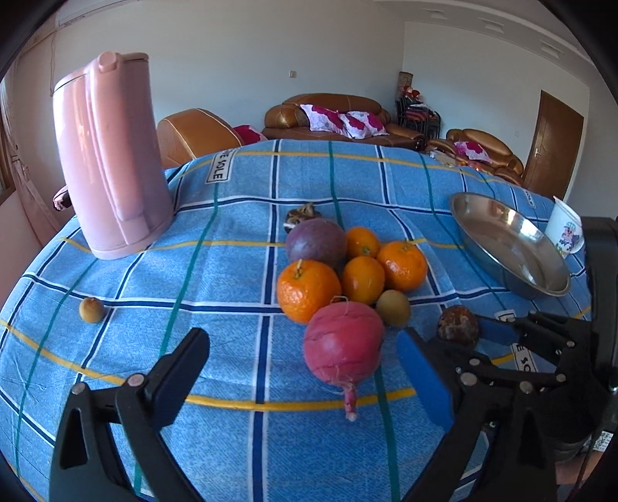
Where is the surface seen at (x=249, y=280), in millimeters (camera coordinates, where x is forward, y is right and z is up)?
(201, -46, -14)

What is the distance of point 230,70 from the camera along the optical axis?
1685mm

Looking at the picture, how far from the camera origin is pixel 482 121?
2.475m

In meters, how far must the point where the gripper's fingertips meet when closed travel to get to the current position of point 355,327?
0.031

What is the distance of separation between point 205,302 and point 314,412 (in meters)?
0.122

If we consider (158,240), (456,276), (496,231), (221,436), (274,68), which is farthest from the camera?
(274,68)

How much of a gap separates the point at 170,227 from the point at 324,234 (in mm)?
209

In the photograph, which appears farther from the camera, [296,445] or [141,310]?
[141,310]

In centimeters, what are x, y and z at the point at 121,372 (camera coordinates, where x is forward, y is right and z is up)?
(12.4, -13.5, -8.1)

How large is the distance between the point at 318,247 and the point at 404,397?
0.128m

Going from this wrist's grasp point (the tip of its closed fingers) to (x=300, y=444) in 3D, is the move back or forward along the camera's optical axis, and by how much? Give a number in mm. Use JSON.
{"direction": "back", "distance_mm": 23}

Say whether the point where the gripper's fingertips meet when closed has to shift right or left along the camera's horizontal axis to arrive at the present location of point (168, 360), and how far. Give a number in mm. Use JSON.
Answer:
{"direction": "left", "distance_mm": 52}

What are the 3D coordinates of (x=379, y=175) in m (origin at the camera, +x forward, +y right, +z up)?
(0.316, 0.114, 0.130)

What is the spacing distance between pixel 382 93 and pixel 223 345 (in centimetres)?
434.6

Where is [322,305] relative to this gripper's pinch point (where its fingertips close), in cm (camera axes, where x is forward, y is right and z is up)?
(2.4, 1.3, 0.7)

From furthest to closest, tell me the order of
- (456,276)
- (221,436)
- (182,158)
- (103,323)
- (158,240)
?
(182,158)
(158,240)
(456,276)
(103,323)
(221,436)

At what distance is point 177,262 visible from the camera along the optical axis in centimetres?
21.4

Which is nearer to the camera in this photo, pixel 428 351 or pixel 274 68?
pixel 428 351

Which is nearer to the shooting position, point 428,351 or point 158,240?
point 428,351

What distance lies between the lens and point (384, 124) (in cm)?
293.3

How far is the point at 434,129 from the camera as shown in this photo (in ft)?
10.133

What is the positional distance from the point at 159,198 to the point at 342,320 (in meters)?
0.256

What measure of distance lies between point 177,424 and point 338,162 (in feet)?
1.134

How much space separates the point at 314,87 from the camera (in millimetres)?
2357

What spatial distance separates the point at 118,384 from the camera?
0.383 feet

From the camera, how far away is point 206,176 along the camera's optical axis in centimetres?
30.0

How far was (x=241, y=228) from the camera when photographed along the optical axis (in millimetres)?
264
